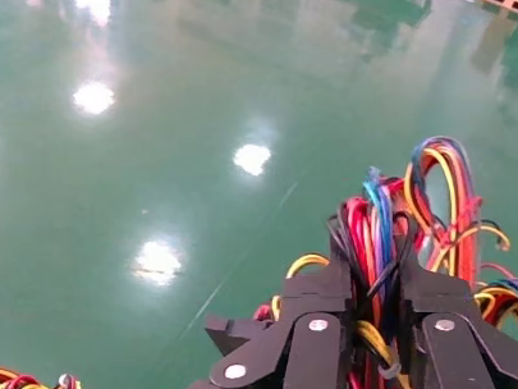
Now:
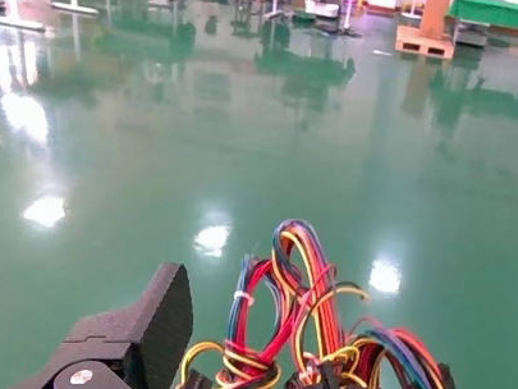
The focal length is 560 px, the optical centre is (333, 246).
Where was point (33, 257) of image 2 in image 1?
[83, 138]
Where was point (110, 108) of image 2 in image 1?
[175, 2]
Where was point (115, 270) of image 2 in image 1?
[161, 167]
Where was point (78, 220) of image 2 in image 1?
[127, 110]
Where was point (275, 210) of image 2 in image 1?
[321, 139]
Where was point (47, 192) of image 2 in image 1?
[102, 76]
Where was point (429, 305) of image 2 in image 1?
hidden
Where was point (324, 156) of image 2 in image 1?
[385, 94]
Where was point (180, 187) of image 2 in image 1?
[237, 97]
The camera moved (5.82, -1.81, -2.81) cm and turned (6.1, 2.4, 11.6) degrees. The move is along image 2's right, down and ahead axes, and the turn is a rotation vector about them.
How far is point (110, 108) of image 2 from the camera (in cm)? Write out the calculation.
In image 1: (175, 2)
Lens distortion: small
Without the rotation = (175, 2) rotated by (-6.1, -2.4, -11.6) degrees = (117, 104)
Parallax in x = 117 − 110 = 7 px, too small to triangulate
Depth by eye ≈ 276.0 cm
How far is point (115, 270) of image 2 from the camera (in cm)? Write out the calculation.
In image 1: (161, 167)
Lens distortion: small
Without the rotation = (161, 167) rotated by (-6.1, -2.4, -11.6) degrees = (130, 265)
Parallax in x = 130 − 115 = 15 px
Pixels from centre = 130 − 333 = -203 px
Depth = (focal length × move right − pixels from centre × move ahead) / parallax = (560 × 5.82 − (-203) × (-2.81)) / 15 = (3259.2 − 570.43) / 15 = 2688.77 / 15 = 179.3 cm
